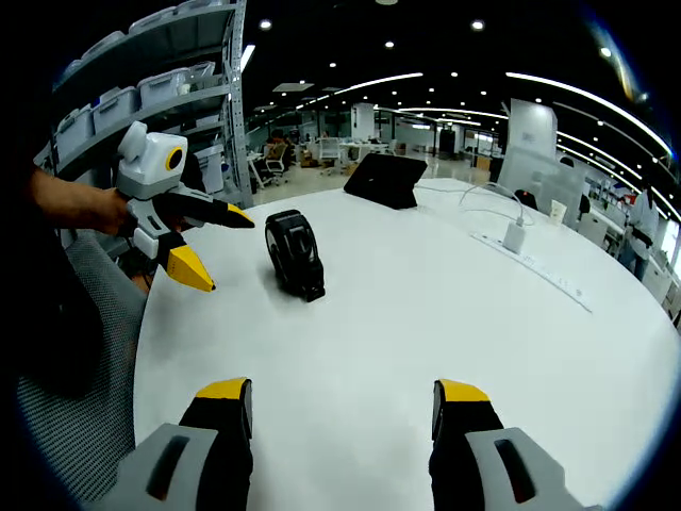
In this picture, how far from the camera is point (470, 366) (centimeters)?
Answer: I'd say 17.1 centimeters.
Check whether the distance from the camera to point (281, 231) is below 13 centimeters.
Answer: No
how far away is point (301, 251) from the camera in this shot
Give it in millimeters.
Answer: Somewhere near 246 millimeters.
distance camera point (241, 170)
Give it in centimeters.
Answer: I'd estimate 91.1 centimeters.
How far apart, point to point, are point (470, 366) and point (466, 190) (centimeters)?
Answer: roughly 75.0 centimeters
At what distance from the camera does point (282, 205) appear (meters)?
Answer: It's 0.570 meters away.
